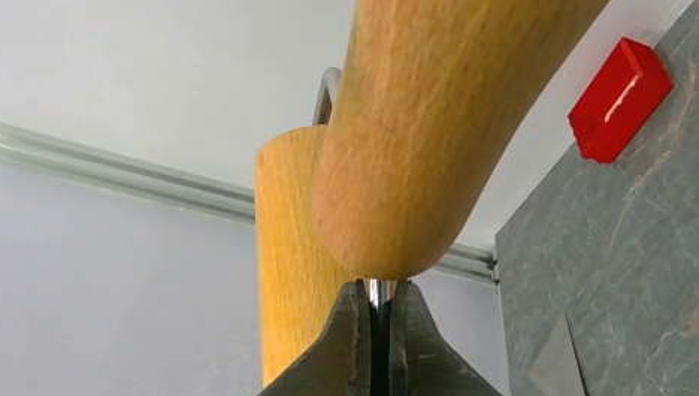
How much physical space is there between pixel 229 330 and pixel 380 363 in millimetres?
618

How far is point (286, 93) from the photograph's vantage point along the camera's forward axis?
67.5 centimetres

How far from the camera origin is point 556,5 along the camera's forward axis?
2.45 inches

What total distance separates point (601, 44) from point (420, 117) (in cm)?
58.3

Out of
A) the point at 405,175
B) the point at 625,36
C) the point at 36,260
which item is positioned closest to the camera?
the point at 405,175

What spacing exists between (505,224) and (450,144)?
0.733m

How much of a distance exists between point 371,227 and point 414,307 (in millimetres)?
24

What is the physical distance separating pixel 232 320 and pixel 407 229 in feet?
2.048

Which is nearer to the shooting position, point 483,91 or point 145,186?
point 483,91

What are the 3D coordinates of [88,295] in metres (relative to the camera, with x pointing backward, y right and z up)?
(-0.671, -0.262, -0.099)

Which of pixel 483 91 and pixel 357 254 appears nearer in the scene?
pixel 483 91

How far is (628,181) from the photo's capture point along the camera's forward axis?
1.872ft

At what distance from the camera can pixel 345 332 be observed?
10.7 centimetres

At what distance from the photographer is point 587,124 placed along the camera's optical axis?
2.002 feet

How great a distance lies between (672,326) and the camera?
0.469 m

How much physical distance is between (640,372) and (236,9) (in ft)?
1.535

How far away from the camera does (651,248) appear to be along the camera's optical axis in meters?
0.514

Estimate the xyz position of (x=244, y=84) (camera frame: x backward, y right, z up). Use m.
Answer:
(-0.670, -0.105, 0.115)

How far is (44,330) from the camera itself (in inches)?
25.02

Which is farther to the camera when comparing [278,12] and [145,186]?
[145,186]

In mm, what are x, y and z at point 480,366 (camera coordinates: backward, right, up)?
(-761, 157, -202)

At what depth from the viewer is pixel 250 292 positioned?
73.1cm

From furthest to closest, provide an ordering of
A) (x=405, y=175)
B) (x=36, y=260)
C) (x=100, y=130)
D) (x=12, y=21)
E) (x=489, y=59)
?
(x=100, y=130)
(x=36, y=260)
(x=12, y=21)
(x=405, y=175)
(x=489, y=59)
